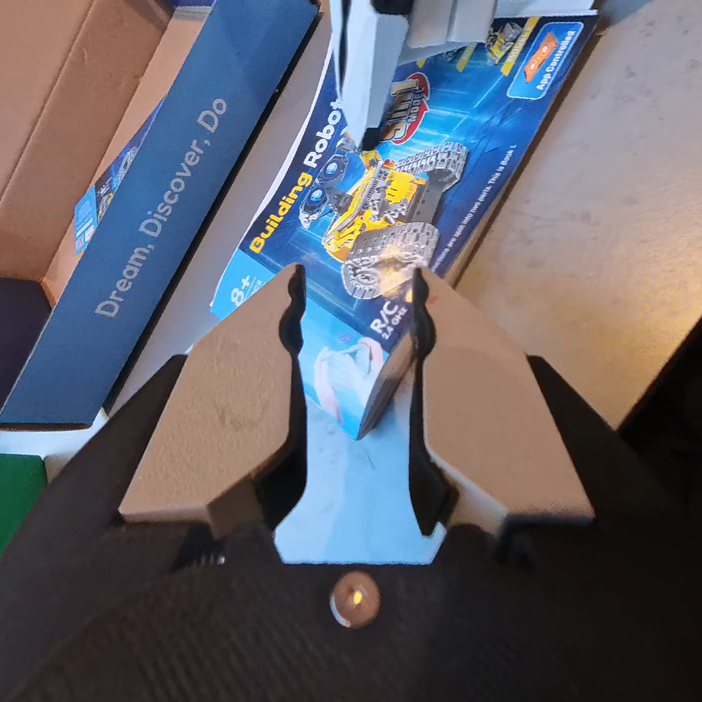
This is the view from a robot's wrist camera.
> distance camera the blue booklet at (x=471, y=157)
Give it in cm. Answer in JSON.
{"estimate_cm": 16.2}
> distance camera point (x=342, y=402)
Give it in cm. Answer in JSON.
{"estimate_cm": 17.2}
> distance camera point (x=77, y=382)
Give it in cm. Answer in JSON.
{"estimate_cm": 27.2}
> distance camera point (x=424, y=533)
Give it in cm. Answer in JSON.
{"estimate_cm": 14.7}
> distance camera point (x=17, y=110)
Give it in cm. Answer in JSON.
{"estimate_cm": 35.2}
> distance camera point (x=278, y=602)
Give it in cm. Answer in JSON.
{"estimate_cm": 5.3}
